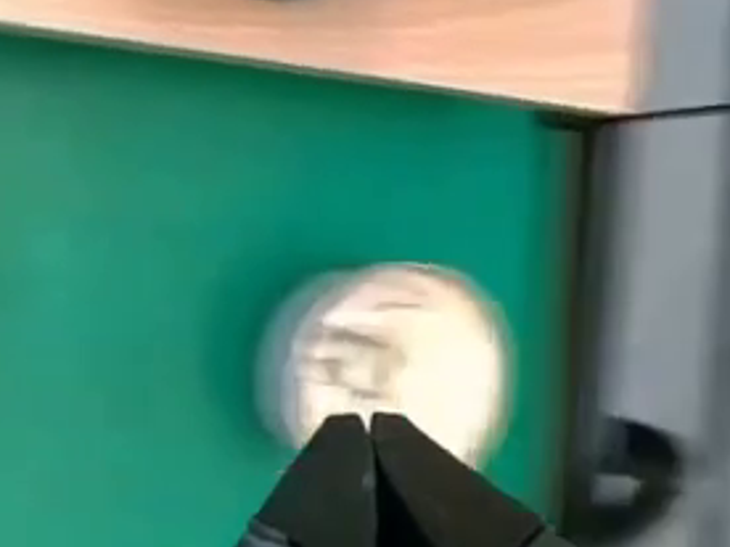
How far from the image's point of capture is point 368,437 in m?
0.094

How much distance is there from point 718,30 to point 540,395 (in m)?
1.559

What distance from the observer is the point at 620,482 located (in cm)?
40.8

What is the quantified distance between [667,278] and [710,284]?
0.405 feet

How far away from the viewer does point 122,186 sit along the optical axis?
0.293 metres

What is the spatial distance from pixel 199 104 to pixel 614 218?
19.3 cm

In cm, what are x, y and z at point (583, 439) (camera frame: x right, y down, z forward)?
(9.8, 7.6, 40.1)

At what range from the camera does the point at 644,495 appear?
0.405m

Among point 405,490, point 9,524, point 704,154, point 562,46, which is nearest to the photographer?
point 405,490

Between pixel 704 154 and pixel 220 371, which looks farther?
pixel 704 154

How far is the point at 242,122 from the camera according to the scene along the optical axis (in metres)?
0.316

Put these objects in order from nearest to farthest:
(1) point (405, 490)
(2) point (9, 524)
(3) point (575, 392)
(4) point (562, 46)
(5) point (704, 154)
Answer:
(1) point (405, 490) → (2) point (9, 524) → (4) point (562, 46) → (3) point (575, 392) → (5) point (704, 154)

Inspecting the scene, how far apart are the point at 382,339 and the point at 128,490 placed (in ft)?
0.349

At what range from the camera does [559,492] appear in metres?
0.406

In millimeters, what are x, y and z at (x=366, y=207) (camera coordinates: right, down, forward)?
(-1, -26, 346)

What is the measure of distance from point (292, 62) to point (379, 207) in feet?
0.288

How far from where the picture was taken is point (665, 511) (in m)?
0.402

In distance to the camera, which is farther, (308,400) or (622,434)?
(622,434)

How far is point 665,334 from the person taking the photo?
68.08 inches

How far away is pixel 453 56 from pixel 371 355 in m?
0.109

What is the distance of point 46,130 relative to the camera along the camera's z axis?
279 mm

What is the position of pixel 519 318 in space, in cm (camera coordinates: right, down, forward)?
(6.7, 2.0, 39.1)

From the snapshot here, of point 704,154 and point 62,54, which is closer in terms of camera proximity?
point 62,54
